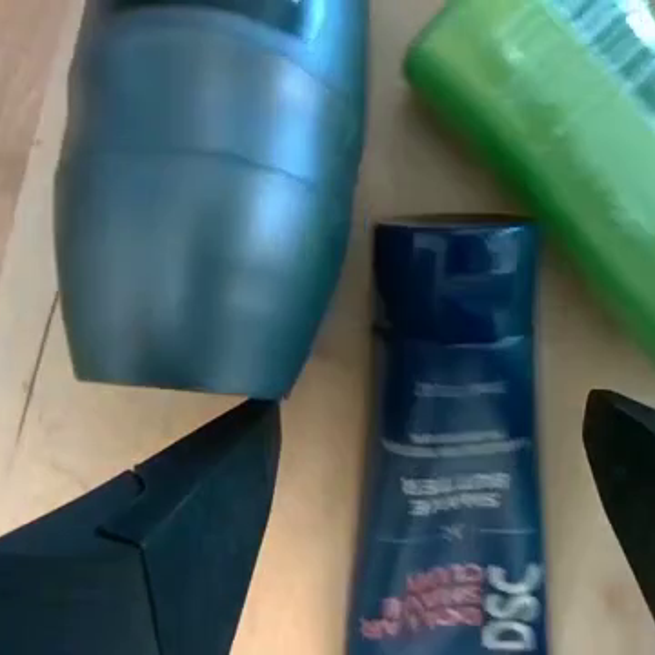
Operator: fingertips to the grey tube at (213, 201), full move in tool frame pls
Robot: left by 3.4 centimetres, up by 4.4 centimetres, back by 1.6 centimetres
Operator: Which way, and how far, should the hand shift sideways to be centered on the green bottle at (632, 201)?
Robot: right by 2.9 centimetres
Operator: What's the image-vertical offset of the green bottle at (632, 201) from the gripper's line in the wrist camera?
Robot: up by 4.1 centimetres
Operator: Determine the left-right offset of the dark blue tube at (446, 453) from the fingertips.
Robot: left by 0.1 centimetres
